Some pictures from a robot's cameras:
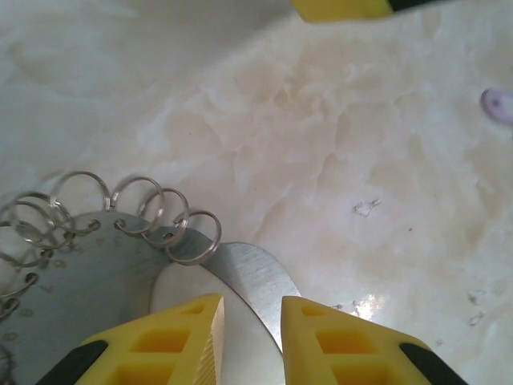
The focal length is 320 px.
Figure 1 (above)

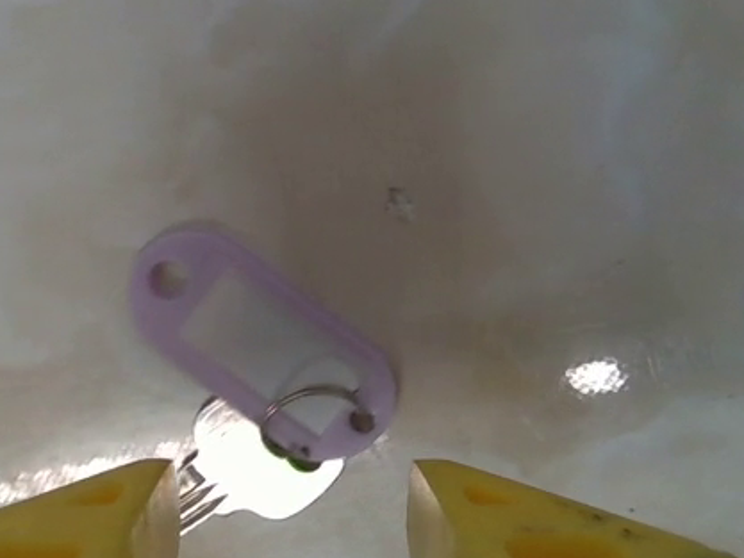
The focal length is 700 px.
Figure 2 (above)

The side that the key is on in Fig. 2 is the left.
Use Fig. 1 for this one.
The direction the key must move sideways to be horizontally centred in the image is left.
